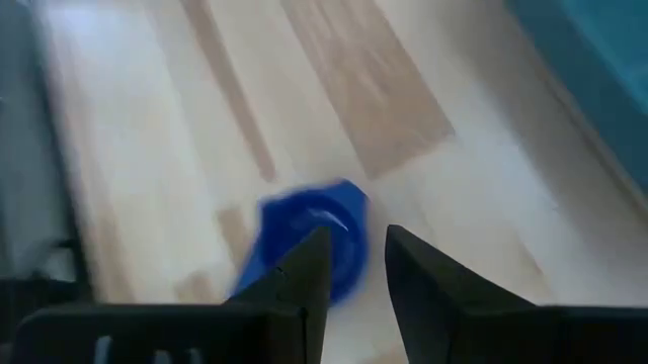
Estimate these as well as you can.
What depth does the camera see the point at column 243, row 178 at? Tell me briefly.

Roughly 7.5 in.

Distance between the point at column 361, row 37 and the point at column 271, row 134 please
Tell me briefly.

Roughly 2.9 in.

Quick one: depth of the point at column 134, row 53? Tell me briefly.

Roughly 9.4 in from the viewpoint.

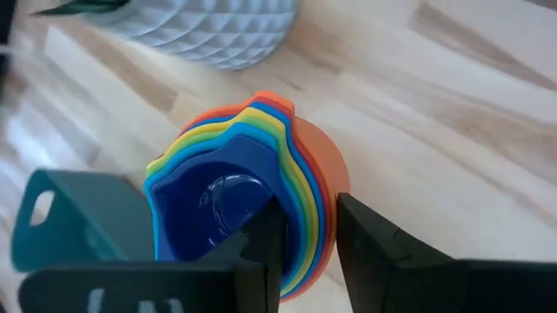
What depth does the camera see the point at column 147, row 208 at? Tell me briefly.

Roughly 12.7 in.

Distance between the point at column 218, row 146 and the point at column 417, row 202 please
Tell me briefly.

Roughly 6.6 in.

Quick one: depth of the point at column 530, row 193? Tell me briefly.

Roughly 7.1 in from the viewpoint.

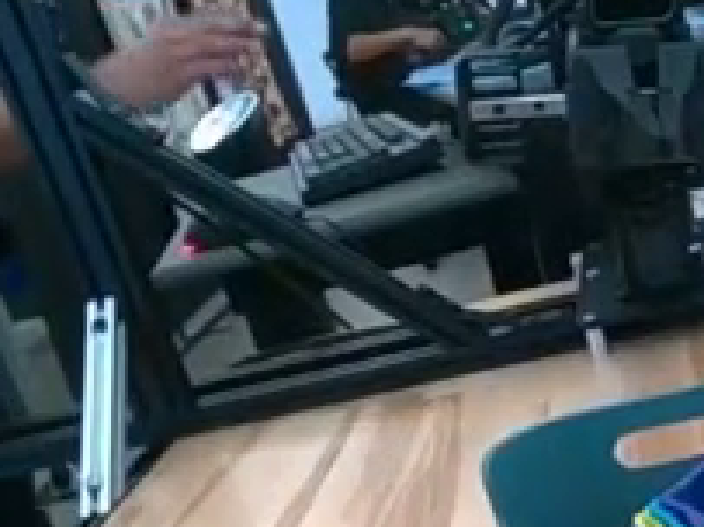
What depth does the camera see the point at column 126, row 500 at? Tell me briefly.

Roughly 29.3 in.

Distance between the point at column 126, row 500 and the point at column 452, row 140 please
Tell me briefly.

Roughly 28.4 in.

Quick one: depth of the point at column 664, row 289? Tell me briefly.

Roughly 29.2 in from the viewpoint.

